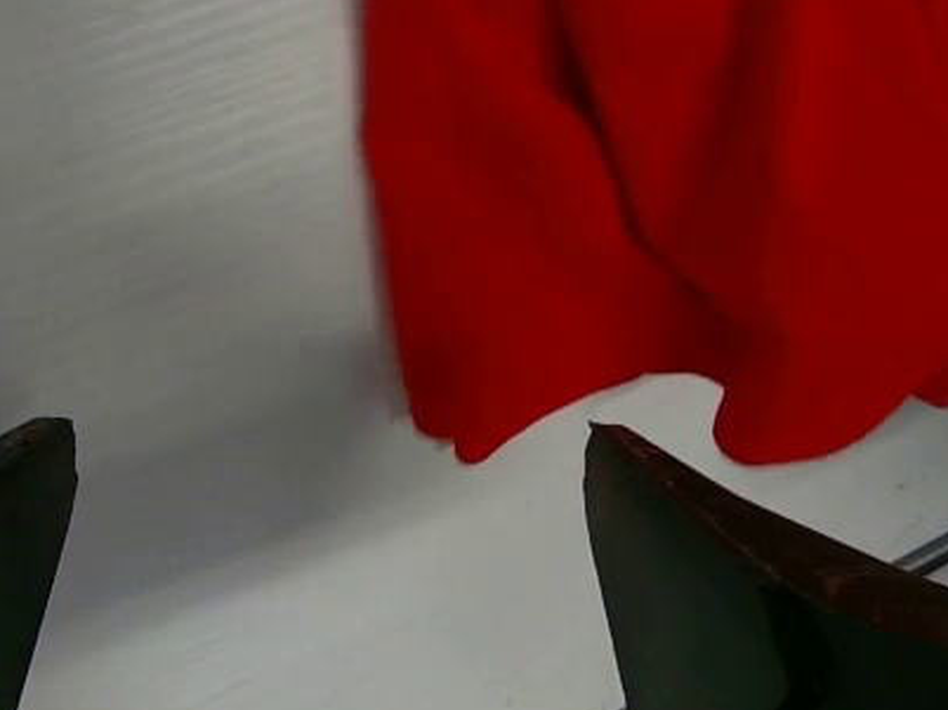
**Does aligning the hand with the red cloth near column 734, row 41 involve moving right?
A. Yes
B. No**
A.

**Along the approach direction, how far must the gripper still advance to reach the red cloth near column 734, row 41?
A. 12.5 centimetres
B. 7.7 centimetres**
B.

